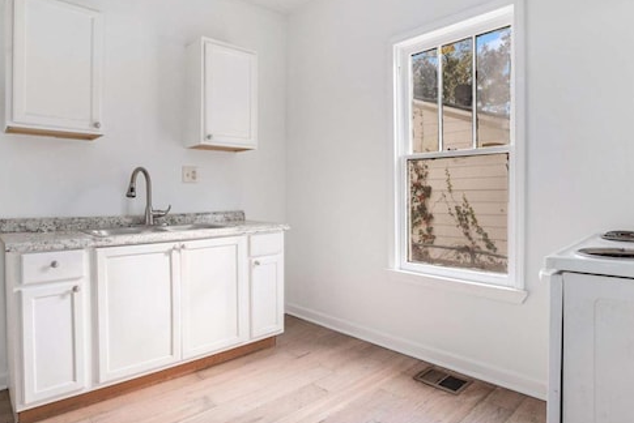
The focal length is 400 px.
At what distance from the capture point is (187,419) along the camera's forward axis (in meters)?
2.05

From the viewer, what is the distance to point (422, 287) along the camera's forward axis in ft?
8.60

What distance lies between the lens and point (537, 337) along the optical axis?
6.75ft

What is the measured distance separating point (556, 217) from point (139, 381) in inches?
97.0

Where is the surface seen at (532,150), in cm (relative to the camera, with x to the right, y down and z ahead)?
(116, -33, 205)

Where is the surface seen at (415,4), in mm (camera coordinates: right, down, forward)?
(659, -1388, 2578)

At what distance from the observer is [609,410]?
1038mm

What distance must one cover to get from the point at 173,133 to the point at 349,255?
1.62 m

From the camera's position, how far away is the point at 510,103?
218cm

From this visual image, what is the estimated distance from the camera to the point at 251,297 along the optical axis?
2.74 m

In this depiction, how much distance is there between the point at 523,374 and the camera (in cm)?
213

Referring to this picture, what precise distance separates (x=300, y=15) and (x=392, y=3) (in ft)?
3.54

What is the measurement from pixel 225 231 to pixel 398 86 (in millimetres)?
1540

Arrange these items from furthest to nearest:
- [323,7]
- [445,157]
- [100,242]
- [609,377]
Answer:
[323,7] → [445,157] → [100,242] → [609,377]

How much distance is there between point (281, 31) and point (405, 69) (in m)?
1.46

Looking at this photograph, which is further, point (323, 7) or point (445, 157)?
point (323, 7)

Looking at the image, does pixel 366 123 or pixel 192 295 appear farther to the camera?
pixel 366 123

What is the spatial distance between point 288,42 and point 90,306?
2.69 meters

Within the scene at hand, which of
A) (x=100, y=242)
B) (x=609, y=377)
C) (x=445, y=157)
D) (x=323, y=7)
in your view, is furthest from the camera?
(x=323, y=7)

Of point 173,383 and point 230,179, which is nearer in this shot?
point 173,383

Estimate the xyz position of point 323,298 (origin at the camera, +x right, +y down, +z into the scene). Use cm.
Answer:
(7, 73, 342)

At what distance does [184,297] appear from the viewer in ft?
8.04

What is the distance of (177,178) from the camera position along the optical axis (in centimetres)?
307
